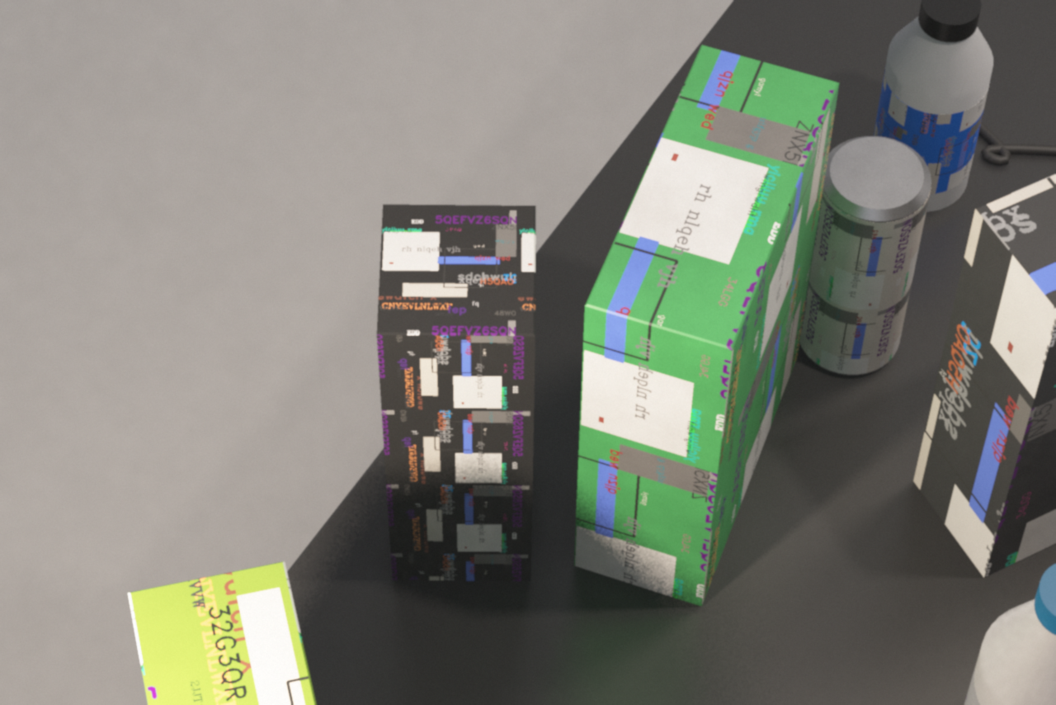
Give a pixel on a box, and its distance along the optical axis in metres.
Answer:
(699, 321), 1.131 metres

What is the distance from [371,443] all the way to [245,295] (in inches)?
7.30

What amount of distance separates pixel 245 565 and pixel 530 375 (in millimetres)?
969

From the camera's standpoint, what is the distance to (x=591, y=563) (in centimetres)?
130.0

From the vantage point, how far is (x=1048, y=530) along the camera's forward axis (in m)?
1.301

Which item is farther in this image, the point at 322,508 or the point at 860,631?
the point at 322,508

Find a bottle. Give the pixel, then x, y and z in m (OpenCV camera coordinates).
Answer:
[938,92], at (0.209, -0.132, 1.364)

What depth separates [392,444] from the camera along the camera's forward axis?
120.6cm

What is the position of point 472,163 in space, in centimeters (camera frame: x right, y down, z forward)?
(-4.8, -16.4, 233.3)

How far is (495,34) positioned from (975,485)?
1.226 m

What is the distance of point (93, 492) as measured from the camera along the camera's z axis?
2.131 metres

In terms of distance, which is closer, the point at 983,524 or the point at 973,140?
the point at 983,524

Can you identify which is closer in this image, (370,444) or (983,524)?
(983,524)

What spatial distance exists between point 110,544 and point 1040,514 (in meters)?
1.004

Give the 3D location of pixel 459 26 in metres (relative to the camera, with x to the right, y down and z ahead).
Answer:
(-0.062, -0.295, 2.427)

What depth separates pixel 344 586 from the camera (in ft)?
4.266

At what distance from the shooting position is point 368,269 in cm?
226.4

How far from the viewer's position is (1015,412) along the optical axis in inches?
47.38

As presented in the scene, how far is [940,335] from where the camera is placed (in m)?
1.392
